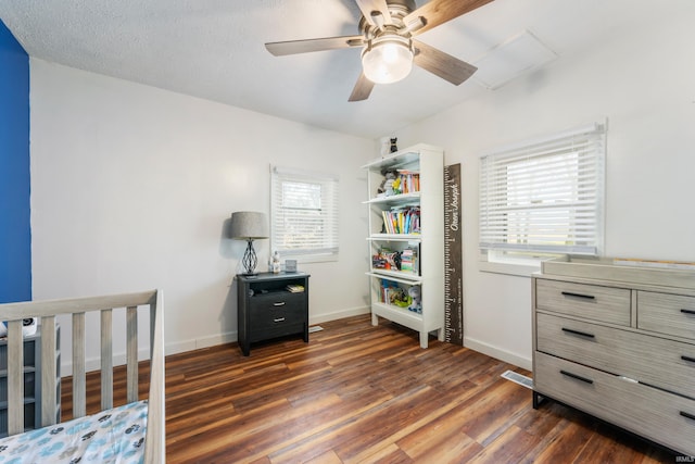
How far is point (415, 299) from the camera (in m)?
3.069
